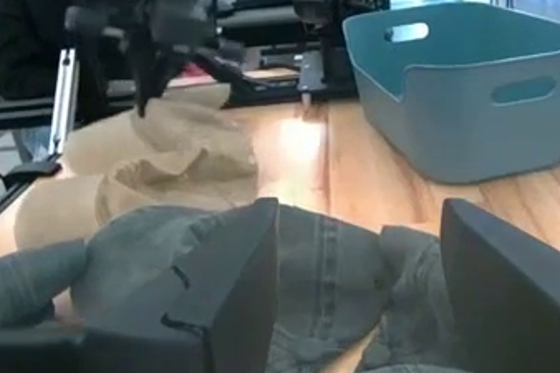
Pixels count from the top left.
The range from the camera to the teal bin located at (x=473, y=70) is 0.437 metres.
With respect to the fingers, the beige hat is located on the left.
The left-right offset of the teal bin with respect to the end effector is 0.115 metres right.
